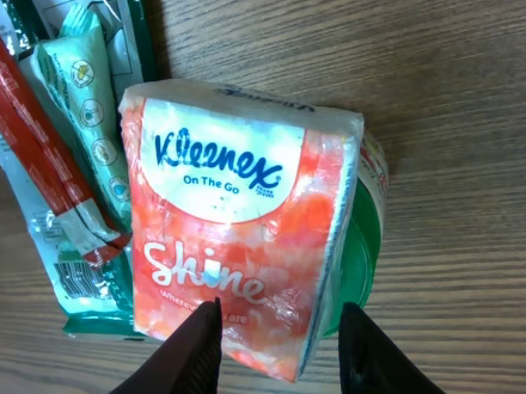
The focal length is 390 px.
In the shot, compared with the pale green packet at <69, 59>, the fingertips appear lower.
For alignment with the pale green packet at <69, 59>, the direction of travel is left.
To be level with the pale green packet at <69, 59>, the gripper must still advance 0.113 m.
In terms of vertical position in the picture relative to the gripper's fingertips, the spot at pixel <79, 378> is further down.
